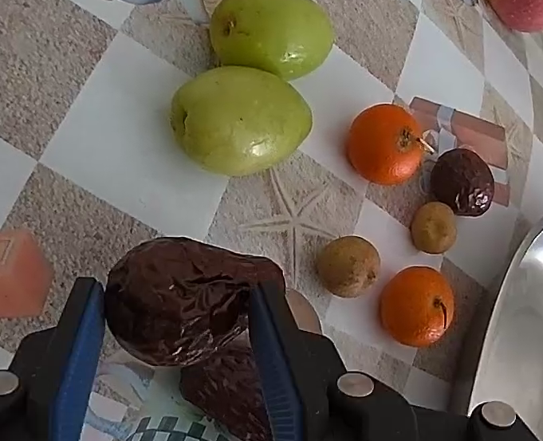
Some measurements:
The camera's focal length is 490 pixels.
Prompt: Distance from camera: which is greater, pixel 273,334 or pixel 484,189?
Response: Pixel 484,189

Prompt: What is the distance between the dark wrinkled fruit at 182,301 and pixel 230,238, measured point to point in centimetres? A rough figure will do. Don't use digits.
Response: Seven centimetres

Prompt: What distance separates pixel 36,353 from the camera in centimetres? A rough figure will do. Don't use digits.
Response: Eight centimetres

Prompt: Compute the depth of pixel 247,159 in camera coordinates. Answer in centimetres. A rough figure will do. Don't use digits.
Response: Sixteen centimetres

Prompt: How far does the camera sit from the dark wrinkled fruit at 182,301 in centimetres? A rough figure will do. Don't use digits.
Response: Eleven centimetres

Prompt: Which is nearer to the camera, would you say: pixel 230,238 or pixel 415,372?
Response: Pixel 230,238

